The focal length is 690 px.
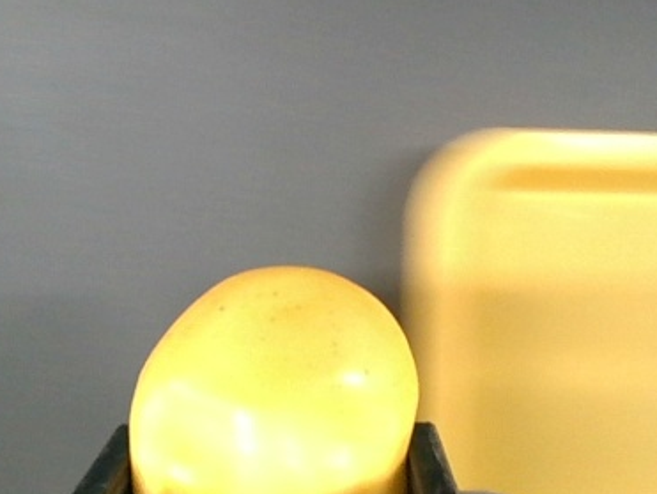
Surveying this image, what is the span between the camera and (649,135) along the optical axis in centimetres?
28.1

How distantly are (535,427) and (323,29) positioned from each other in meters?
0.20

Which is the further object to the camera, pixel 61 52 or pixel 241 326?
pixel 61 52

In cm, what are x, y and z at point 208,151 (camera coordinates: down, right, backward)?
(-4.0, -5.0, -28.5)

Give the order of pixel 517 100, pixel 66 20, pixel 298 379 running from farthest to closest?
pixel 517 100 → pixel 66 20 → pixel 298 379

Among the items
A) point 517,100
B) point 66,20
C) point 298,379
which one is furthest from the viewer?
point 517,100

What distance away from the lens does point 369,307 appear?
0.517 ft

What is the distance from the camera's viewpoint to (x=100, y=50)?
0.28 metres

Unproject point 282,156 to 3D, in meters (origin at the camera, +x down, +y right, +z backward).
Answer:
(-0.038, -0.020, -0.289)

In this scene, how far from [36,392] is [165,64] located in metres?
0.15

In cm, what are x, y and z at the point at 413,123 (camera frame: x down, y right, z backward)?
(-5.3, 3.6, -29.3)

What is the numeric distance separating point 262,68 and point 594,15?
146 millimetres

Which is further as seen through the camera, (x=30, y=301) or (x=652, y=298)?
(x=652, y=298)

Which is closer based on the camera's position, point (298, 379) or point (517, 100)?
point (298, 379)

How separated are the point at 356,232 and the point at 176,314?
84mm

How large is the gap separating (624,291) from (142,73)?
229mm

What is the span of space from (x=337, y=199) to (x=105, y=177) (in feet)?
0.32

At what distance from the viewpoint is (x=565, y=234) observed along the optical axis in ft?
0.99

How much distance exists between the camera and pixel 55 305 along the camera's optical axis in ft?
0.94

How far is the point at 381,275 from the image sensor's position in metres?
0.30

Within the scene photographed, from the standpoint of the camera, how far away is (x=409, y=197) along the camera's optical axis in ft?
0.97

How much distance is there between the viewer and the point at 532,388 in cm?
30.6

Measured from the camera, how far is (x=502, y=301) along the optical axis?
301mm
